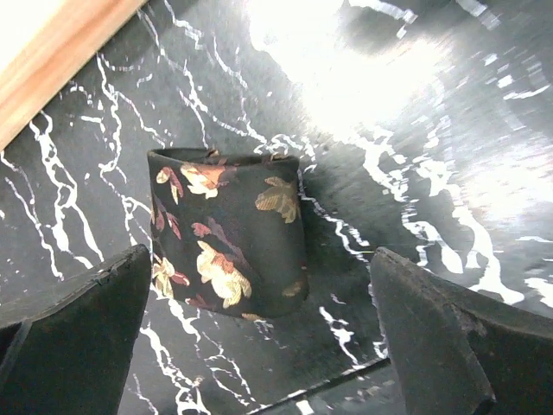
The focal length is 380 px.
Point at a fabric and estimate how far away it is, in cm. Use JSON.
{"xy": [227, 224], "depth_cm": 17.5}
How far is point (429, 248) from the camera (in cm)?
21.0
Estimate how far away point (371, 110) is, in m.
0.209
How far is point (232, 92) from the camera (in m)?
0.232
